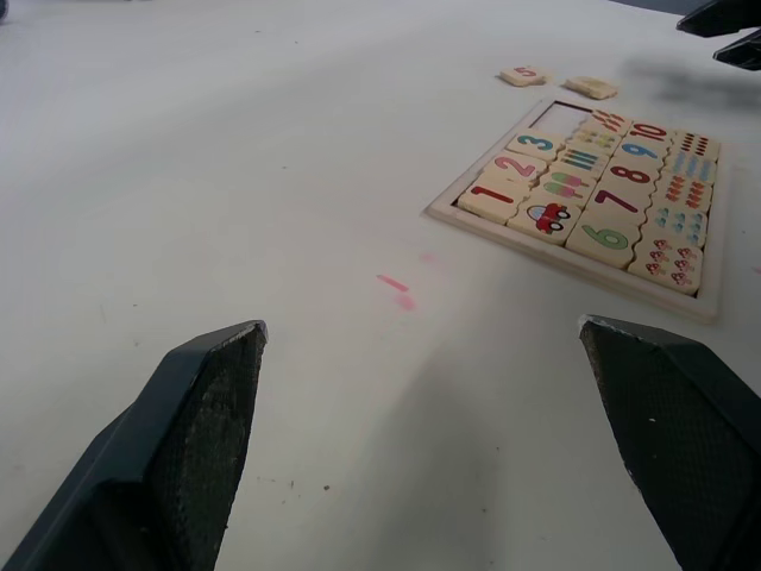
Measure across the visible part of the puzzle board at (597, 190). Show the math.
Physical size ≈ 13.3 cm
Opposite edges: (486, 152), (723, 235)
Size in pixels = √((723 − 486)² + (235 − 152)²) = 251 px
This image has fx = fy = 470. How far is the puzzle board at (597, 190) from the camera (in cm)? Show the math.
Depth = focal length × physical size / size in pixels = 470 × 13.3 / 251 = 24.9 cm
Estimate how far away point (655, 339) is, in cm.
8.0
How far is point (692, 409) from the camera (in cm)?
6.7
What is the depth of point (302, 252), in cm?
20.6
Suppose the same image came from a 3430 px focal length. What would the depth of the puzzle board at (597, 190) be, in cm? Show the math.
Depth = focal length × physical size / size in pixels = 3430 × 13.3 / 251 = 181.7 cm
